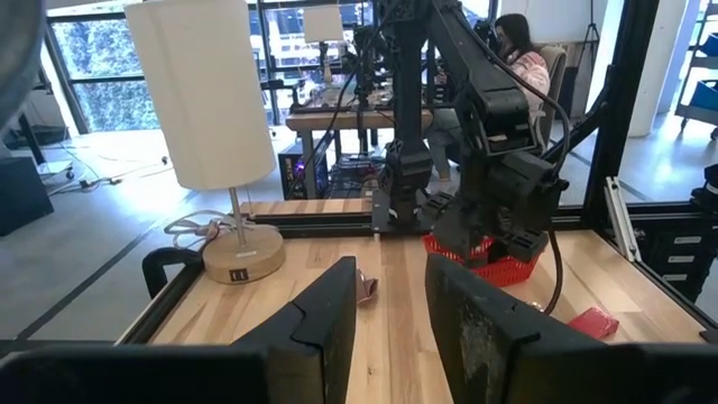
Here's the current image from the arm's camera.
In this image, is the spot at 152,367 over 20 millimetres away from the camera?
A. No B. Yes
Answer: B. Yes
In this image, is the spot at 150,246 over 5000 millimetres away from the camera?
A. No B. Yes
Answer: A. No
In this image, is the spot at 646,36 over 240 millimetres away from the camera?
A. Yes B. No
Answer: A. Yes
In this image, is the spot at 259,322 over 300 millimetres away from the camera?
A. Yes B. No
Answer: A. Yes
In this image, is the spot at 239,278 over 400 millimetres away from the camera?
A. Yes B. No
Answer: A. Yes
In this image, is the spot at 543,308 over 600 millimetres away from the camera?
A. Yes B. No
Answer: B. No
